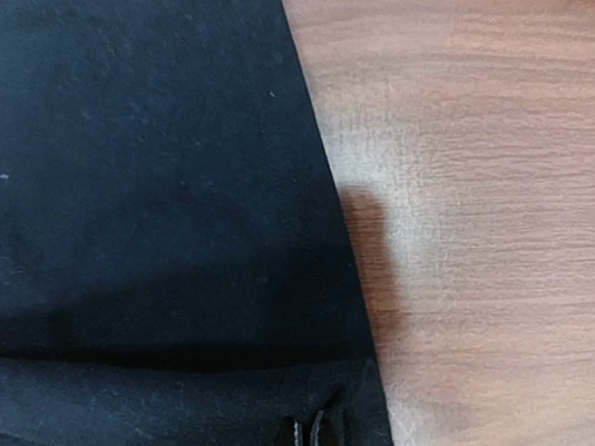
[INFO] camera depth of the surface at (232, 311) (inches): 6
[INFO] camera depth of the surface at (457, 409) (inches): 5
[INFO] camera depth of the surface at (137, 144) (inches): 6
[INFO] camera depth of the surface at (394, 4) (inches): 6
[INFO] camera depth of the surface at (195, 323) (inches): 6
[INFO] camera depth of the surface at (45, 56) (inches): 6
